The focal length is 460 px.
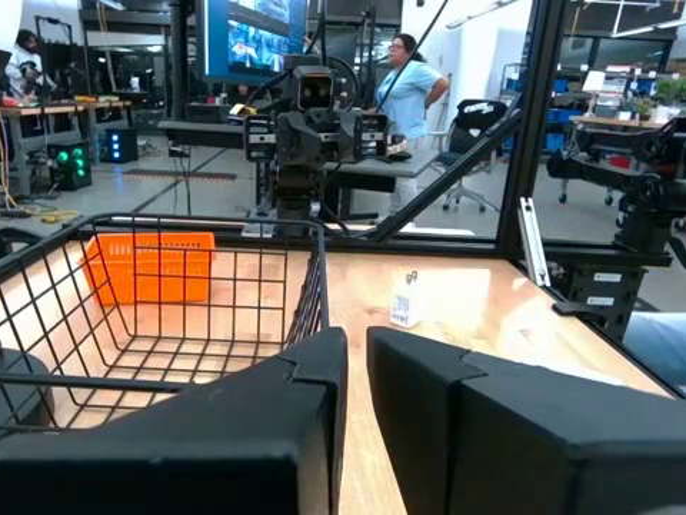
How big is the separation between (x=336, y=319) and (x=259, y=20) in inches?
50.92

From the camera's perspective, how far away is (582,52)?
458.2cm

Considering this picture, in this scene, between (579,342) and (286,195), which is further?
(286,195)

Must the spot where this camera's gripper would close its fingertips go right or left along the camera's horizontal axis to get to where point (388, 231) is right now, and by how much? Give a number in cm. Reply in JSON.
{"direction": "right", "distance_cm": 7.1}

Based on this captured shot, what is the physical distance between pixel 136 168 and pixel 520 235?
5.12 m

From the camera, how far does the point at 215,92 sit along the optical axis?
138.5 cm

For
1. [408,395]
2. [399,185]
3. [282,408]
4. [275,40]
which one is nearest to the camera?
[282,408]

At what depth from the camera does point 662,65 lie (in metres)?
4.59

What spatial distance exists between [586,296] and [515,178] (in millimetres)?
247

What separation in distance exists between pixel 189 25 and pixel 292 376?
1.56 m

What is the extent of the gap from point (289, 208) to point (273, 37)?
1.09 meters

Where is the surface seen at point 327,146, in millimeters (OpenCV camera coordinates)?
(-21, -142, 597)

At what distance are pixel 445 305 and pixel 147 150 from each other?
5217 mm

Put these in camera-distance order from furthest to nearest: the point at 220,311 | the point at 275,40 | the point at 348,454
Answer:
the point at 275,40
the point at 220,311
the point at 348,454

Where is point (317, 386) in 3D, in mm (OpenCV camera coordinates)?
(-4, 19, 66)

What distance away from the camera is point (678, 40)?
4.48 meters

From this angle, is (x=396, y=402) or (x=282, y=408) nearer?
(x=282, y=408)

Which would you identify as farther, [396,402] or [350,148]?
[350,148]

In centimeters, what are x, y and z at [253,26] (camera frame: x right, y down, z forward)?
(-28.6, -73.4, 145.4)

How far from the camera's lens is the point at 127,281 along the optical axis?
0.52m

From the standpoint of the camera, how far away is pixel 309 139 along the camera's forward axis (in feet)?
1.74

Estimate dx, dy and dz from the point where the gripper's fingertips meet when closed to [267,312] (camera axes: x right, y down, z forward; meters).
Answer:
(-0.090, 0.044, 0.424)

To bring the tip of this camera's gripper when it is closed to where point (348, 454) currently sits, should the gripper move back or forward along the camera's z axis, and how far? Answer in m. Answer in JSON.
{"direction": "forward", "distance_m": 0.224}

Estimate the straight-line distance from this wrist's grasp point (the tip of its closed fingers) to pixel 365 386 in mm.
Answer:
319

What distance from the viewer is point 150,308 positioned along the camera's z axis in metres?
0.52

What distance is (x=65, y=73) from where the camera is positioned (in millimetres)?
4382

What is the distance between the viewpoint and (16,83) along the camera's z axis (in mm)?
3974
